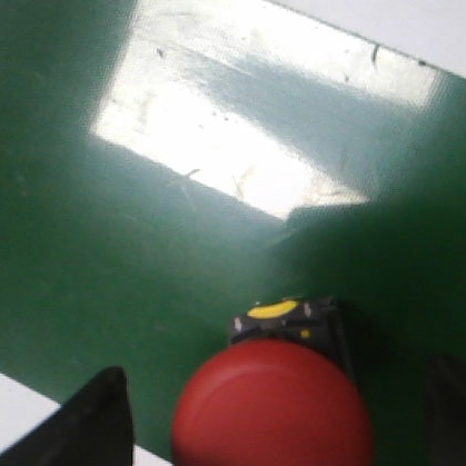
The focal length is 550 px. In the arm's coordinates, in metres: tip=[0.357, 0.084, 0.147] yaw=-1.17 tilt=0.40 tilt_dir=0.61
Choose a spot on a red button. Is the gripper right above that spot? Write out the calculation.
Red button: at (271, 436)
Going straight down, the gripper lands at: (285, 404)
Gap right in the image ≈ -0.002 m
Gap up in the image ≈ -0.003 m
Image right, in the arm's axes = (cos(yaw), sin(yaw)) = (cos(-1.17), sin(-1.17)) = (0.390, -0.921)
Image up, in the arm's axes = (-sin(yaw), cos(yaw)) = (0.921, 0.390)
Move = gap right × image right + gap up × image up = -0.002 × (0.390, -0.921) + (-0.003) × (0.921, 0.390) = (-0.004, 0.001) m
Goal = tip + move = (0.357, 0.084) + (-0.004, 0.001) = (0.353, 0.085) m
Distance to move = √((-0.004)² + 0.001²) = 0.004 m
Lined up (within 0.02 m)? 0.004 < 0.02, so yes
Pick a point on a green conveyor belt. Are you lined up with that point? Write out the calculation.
Green conveyor belt: at (87, 221)
Going straight down, the gripper lands at: (285, 404)
Gap right in the image ≈ -0.071 m
Gap up in the image ≈ 0.047 m
Image right, in the arm's axes = (cos(yaw), sin(yaw)) = (cos(-1.17), sin(-1.17)) = (0.390, -0.921)
Image up, in the arm's axes = (-sin(yaw), cos(yaw)) = (0.921, 0.390)
Move = gap right × image right + gap up × image up = -0.071 × (0.390, -0.921) + 0.047 × (0.921, 0.390) = (0.016, 0.084) m
Goal = tip + move = (0.357, 0.084) + (0.016, 0.084) = (0.373, 0.168) m
Distance to move = √(0.016² + 0.084²) = 0.086 m
Lined up (within 0.02 m)? 0.086 ≥ 0.02, so no
